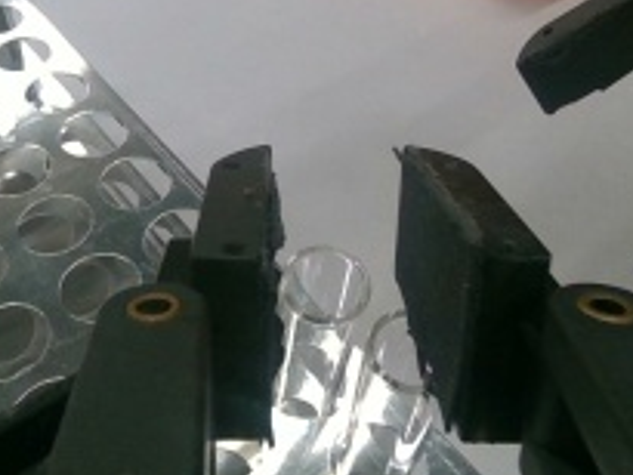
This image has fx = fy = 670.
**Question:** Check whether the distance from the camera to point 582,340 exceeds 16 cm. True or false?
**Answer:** false

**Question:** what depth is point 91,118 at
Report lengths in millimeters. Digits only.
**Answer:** 190

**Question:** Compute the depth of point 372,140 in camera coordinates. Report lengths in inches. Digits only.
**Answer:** 11.7

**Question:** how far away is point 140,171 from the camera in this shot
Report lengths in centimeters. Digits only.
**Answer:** 17.9

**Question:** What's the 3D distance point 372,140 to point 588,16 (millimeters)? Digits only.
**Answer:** 130

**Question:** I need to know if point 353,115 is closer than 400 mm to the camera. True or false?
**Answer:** true

